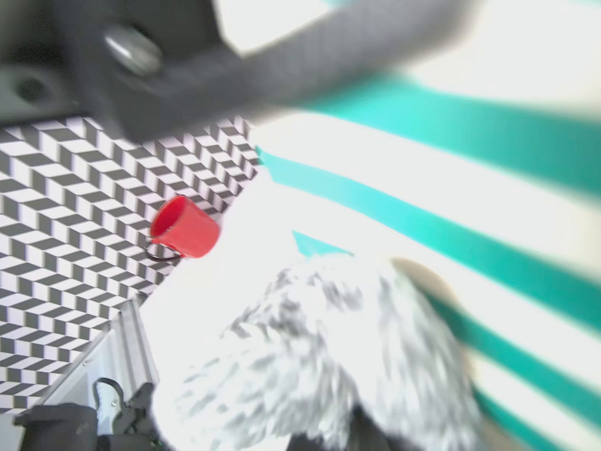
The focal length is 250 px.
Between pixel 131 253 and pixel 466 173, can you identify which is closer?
pixel 466 173

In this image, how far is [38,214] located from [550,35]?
577mm

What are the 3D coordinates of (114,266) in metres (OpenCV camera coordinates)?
(-0.354, 0.074, 0.502)

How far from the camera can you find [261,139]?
67 millimetres

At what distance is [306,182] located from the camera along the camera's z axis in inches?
2.56

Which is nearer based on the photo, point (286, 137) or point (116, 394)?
point (286, 137)

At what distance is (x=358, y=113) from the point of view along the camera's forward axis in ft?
0.163

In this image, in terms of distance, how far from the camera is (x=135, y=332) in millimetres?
477

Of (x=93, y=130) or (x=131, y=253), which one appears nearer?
(x=93, y=130)

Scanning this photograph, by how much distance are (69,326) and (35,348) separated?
0.054 meters

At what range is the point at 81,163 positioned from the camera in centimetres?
42.4

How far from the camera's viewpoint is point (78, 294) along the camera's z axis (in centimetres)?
48.3

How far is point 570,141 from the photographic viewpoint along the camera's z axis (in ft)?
0.117

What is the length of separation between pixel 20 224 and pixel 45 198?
0.047 meters

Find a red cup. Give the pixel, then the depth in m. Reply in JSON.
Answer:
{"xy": [185, 229], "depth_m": 0.447}

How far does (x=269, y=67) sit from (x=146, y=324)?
21.20 inches

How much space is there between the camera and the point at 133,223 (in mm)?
501

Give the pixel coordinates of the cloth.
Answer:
(325, 352)

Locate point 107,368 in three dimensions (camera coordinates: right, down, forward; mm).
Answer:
(-340, 237, 461)
